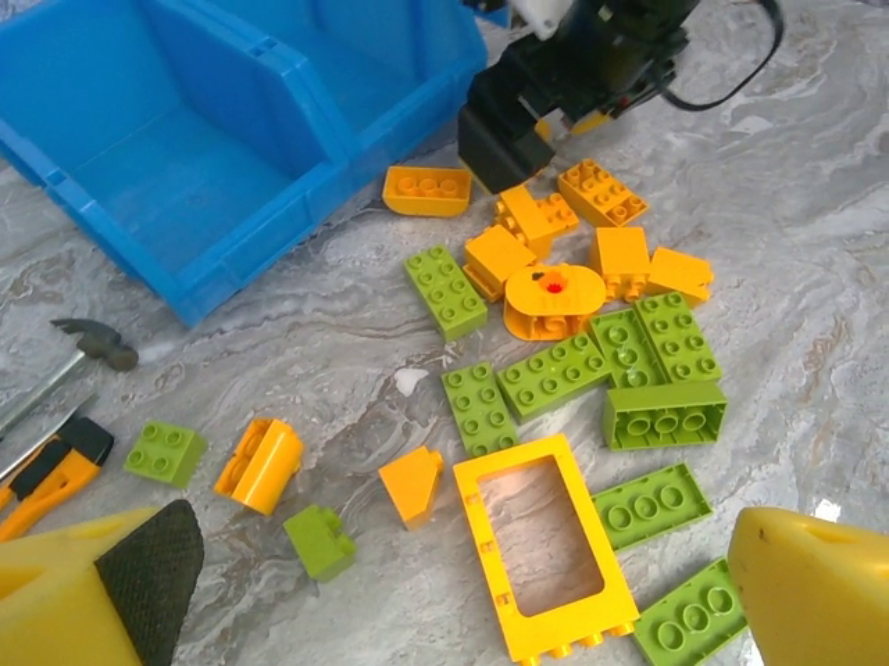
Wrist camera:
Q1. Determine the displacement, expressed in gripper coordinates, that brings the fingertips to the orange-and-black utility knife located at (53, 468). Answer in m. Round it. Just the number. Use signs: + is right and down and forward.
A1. [-0.24, +0.14, +0.18]

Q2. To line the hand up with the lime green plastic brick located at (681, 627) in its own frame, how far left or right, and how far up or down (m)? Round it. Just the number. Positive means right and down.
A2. [+0.11, +0.18]

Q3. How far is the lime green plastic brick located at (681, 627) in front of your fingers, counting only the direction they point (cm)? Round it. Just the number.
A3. 11

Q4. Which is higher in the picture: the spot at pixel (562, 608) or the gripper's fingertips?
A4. the gripper's fingertips

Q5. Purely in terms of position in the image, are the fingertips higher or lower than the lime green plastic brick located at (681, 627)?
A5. higher

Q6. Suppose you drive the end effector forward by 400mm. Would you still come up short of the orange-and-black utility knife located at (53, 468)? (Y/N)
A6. N

